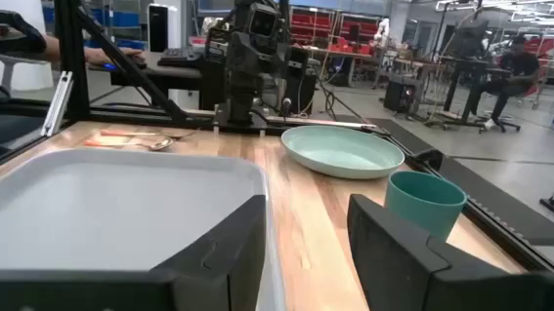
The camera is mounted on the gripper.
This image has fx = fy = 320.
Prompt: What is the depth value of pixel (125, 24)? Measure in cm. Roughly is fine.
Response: 440 centimetres

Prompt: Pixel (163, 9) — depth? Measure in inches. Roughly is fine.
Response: 67 inches

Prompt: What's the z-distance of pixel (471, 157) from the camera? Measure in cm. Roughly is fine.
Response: 354 centimetres

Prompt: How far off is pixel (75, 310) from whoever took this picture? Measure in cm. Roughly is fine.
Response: 3 centimetres

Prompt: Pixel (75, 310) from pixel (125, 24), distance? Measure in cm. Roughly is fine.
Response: 518 centimetres

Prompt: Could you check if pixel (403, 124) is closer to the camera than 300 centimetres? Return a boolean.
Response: False

